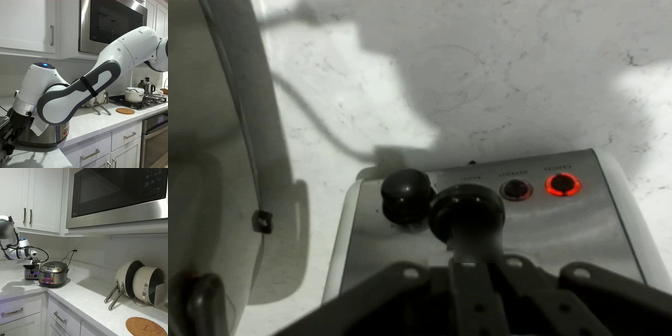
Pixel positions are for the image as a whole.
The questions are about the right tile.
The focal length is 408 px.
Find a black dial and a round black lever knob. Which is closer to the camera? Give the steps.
Black dial: at (405, 193), depth ≈ 20.1 cm
Round black lever knob: at (466, 202), depth ≈ 16.4 cm
Compare the depths: 16.4 < 20.1
Closer: round black lever knob
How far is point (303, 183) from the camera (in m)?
0.29
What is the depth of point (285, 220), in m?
0.32
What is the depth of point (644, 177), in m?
0.26
